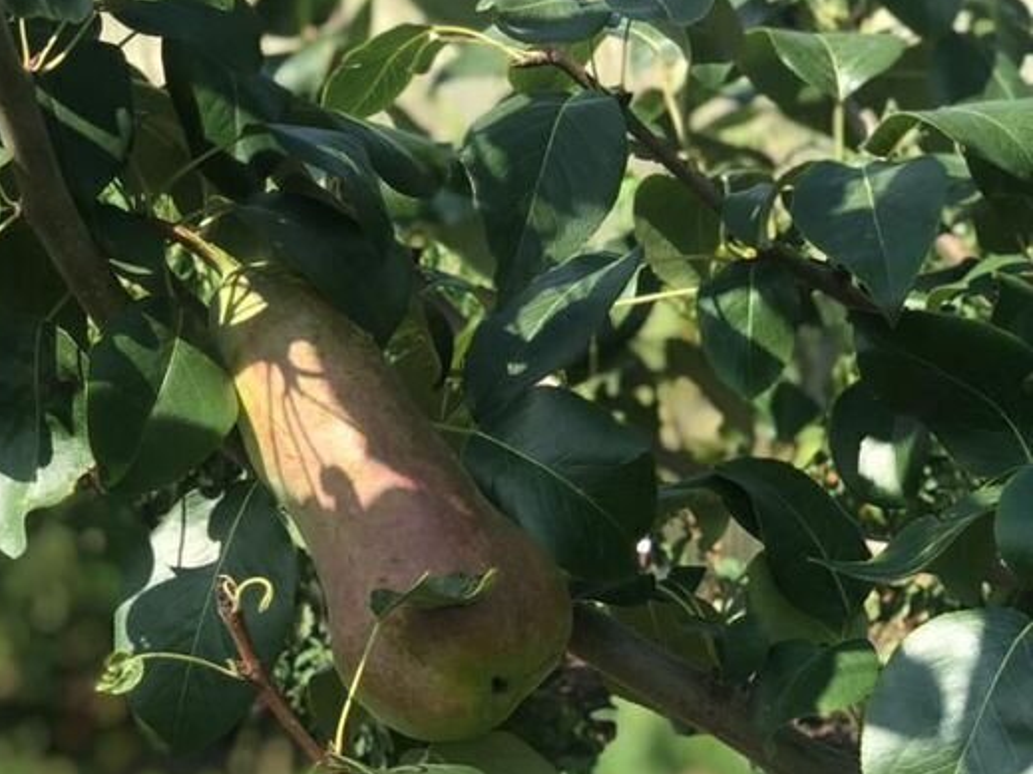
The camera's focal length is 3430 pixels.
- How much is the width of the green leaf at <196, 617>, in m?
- 0.04 m
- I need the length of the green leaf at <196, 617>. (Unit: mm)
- 68 mm
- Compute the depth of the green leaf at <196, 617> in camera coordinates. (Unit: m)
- 0.85 m
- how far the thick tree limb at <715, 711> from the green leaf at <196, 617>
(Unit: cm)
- 13 cm
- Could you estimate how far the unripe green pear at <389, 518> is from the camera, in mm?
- 806 mm
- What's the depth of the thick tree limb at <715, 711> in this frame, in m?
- 0.84 m
